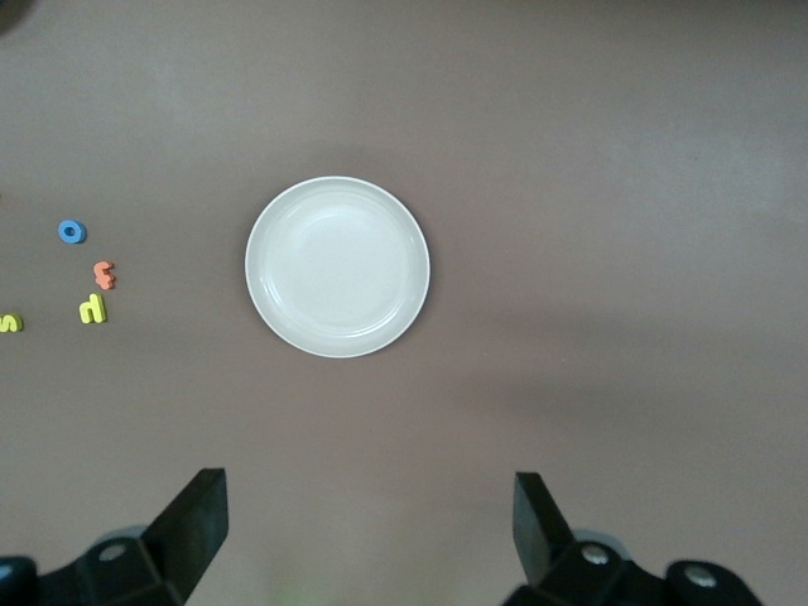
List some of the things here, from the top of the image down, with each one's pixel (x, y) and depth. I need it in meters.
blue letter: [71, 231], 0.538 m
white plate: [336, 267], 0.547 m
yellow letter: [92, 311], 0.558 m
yellow letter: [10, 322], 0.553 m

